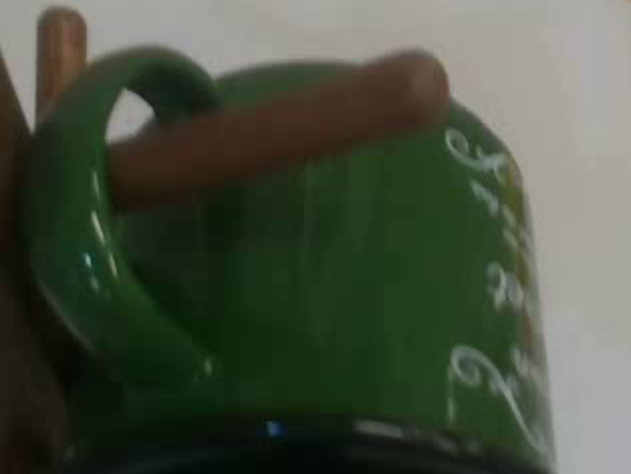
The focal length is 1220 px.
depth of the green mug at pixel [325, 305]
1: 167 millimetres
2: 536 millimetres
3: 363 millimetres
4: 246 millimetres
1
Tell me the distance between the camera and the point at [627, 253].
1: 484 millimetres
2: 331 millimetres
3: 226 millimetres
1
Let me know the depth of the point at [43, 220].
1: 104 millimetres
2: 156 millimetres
2
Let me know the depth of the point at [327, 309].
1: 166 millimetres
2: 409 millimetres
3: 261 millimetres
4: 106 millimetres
1
